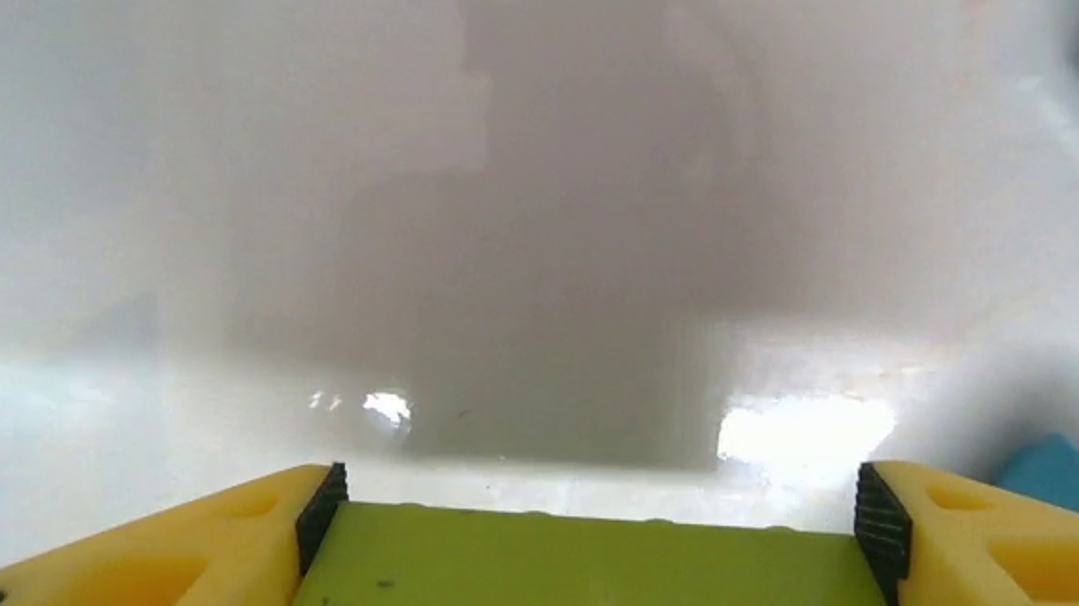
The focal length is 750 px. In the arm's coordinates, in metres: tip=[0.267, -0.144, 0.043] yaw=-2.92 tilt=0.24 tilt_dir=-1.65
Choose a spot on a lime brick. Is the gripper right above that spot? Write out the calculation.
Lime brick: pixel (590, 593)
Going straight down, the gripper lands at: (602, 504)
Gap right in the picture ≈ -0.002 m
Gap up in the picture ≈ 0.000 m
Picture right, in the arm's axes = (cos(yaw), sin(yaw)) = (cos(-2.92), sin(-2.92)) = (-0.976, -0.220)
Picture up, in the arm's axes = (-sin(yaw), cos(yaw)) = (0.220, -0.976)
Move = gap right × picture right + gap up × picture up = -0.002 × (-0.976, -0.220) + 0.000 × (0.220, -0.976) = (0.002, 0.000) m
New position = tip + move = (0.267, -0.144) + (0.002, 0.000) = (0.269, -0.144) m
Distance to move = √(0.002² + 0.000²) = 0.002 m
Lined up (within 0.02 m)? 0.002 < 0.02, so yes
